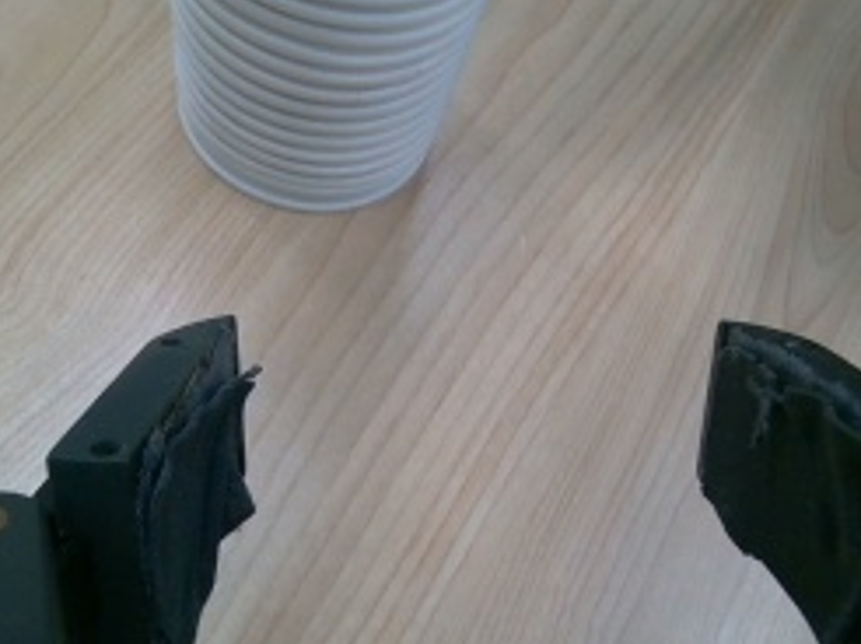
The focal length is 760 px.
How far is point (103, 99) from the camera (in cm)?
20.3
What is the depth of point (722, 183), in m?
0.24
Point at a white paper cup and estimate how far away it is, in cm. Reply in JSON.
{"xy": [323, 26], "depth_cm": 14.6}
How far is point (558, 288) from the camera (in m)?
0.21
